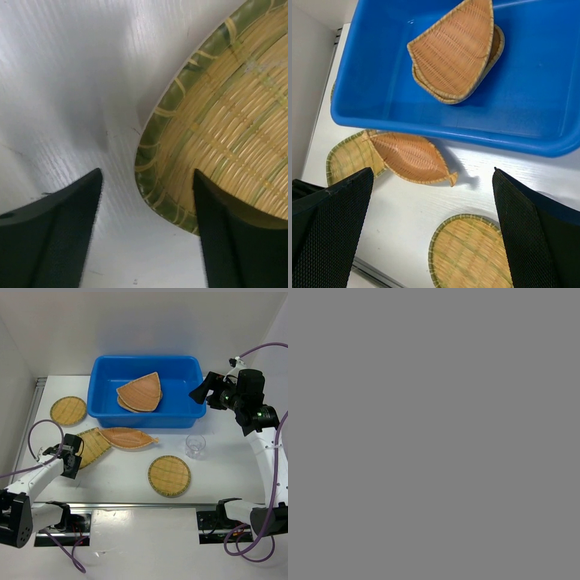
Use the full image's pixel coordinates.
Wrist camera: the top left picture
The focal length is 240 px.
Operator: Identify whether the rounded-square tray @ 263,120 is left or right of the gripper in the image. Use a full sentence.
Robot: The side of the gripper that the rounded-square tray @ 263,120 is on is the right.
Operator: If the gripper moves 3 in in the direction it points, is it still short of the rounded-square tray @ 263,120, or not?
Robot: Nope
